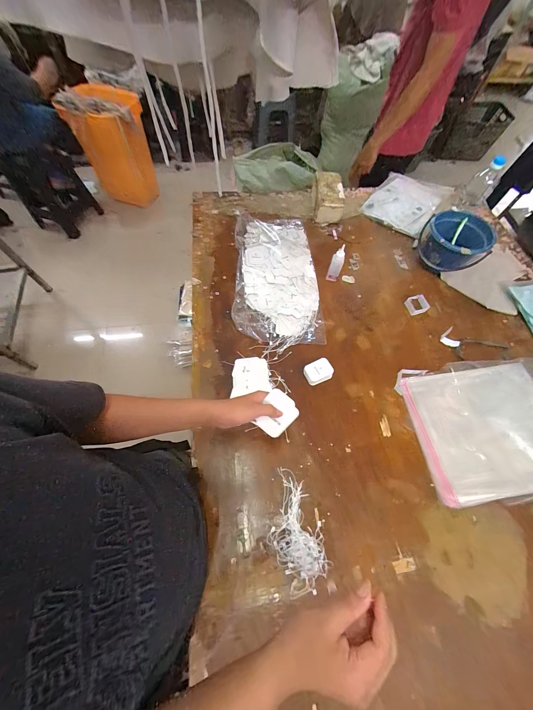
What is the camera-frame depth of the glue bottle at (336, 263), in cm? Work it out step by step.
Edge pixels: (344, 244), (331, 281)
Actual size across the view ≈ 12.5 cm
Apparent size = √((344 − 331)² + (281 − 244)²) = 39 px
Focal length ≈ 260 px
Depth = focal length × actual size / apparent size = 260 × 12.5 / 39 = 83.3 cm
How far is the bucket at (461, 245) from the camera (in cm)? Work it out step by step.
Edge pixels: (417, 241), (496, 241)
Actual size across the view ≈ 26.4 cm
Apparent size = 496 − 417 = 79 px
Depth = focal length × actual size / apparent size = 260 × 26.4 / 79 = 86.9 cm
